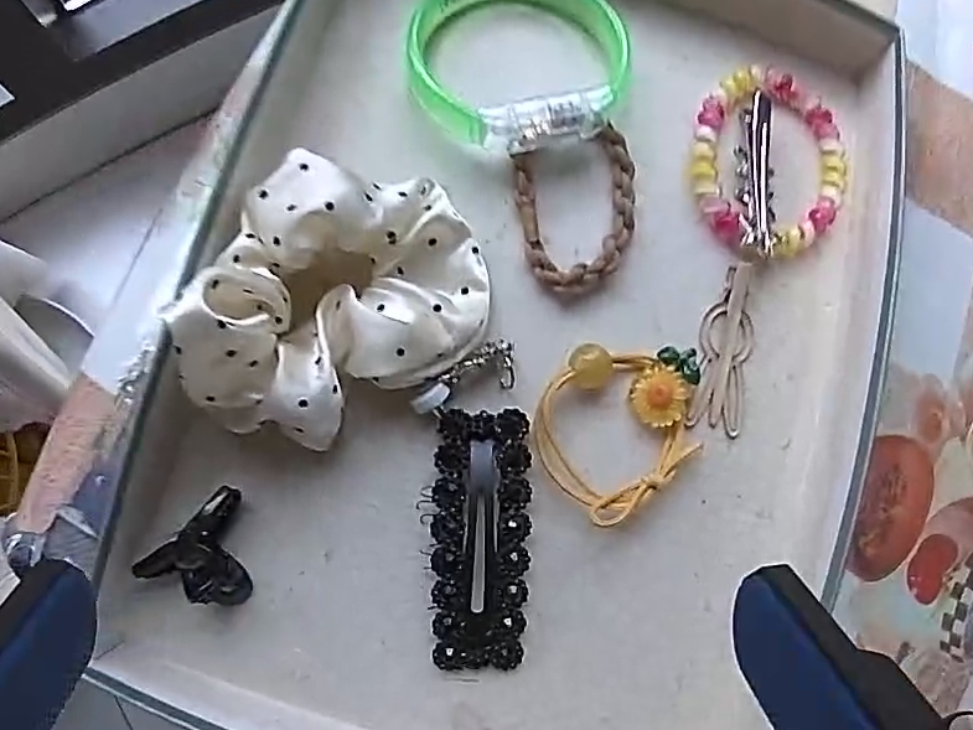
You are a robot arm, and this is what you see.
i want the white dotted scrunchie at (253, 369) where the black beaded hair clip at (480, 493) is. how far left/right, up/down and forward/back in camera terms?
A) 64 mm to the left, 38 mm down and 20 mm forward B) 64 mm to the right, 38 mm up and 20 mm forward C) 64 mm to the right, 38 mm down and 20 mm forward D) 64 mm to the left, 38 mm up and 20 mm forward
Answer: C
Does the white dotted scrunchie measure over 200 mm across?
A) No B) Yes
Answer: A
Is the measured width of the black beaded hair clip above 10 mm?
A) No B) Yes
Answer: B
